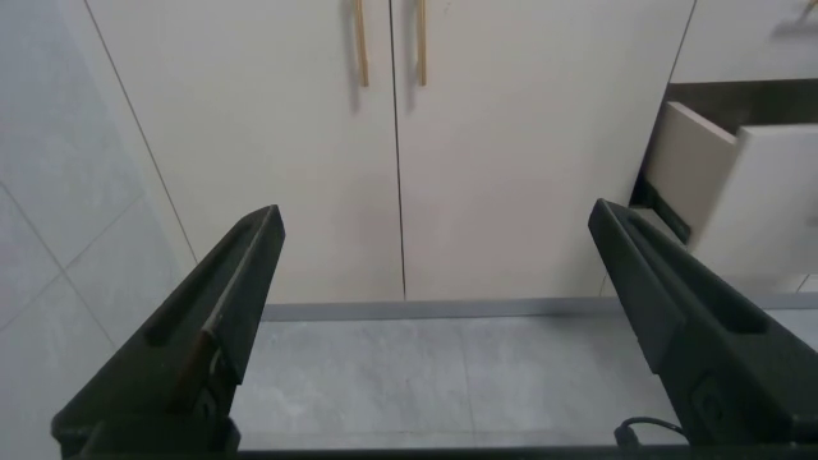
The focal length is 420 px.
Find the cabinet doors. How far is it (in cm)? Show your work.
Position in the image: (390, 115)
Opposite edges: (152, 154), (395, 142)
Span in pixels = sqrt((395 - 152)^2 + (154 - 142)^2) = 243 px
Physical span: about 39.7 cm
Distance = focal length * physical span / span in pixels = 420 * 39.7 / 243 = 68.6 cm
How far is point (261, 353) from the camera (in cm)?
93.7
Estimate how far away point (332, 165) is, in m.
0.705
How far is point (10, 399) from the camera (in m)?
0.453
